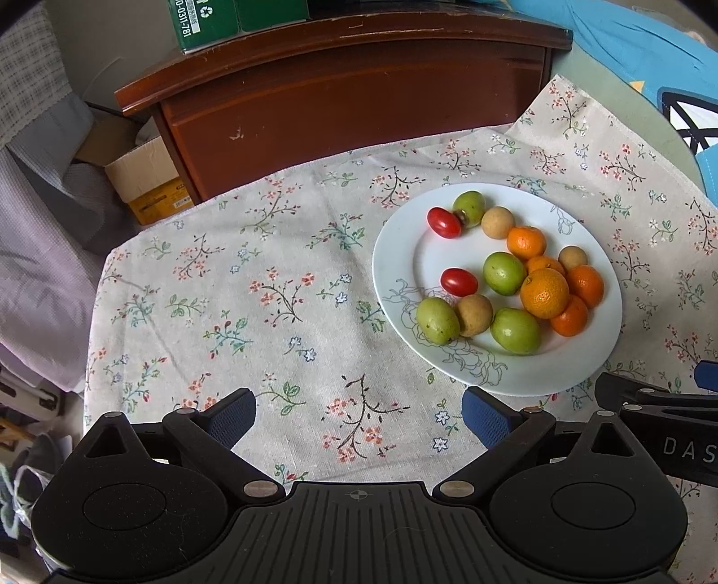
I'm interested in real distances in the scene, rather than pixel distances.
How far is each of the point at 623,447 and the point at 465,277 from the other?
0.172m

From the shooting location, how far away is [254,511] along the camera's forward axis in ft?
0.178

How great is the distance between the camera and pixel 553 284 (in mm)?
186

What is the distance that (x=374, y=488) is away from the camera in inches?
2.46

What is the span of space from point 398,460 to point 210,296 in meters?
0.197

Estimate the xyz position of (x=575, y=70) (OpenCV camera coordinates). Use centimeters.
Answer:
(26.2, -29.2, 26.6)

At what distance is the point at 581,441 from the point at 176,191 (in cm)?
54.4

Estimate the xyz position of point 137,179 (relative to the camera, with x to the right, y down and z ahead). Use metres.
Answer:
(-0.321, -0.189, 0.376)

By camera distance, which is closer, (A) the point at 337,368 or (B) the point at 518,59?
(A) the point at 337,368

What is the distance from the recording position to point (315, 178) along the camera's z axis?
323 mm

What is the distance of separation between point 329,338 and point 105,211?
0.426 meters

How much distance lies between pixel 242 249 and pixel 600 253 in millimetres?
321

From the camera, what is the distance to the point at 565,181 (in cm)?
31.1

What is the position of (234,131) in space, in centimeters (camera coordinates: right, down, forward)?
(-12.3, -17.5, 27.9)

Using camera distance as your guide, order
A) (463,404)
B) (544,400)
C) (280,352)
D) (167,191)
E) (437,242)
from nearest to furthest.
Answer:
(463,404) < (544,400) < (280,352) < (437,242) < (167,191)

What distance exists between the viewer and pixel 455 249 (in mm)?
261

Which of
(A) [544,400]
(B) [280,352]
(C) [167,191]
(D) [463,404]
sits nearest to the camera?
(D) [463,404]

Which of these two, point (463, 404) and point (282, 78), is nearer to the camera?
point (463, 404)

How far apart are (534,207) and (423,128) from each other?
158 mm

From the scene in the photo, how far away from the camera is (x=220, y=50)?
0.197 metres

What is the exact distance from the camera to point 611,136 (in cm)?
25.0

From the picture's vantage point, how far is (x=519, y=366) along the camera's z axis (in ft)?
0.645

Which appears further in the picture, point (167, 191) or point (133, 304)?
point (167, 191)
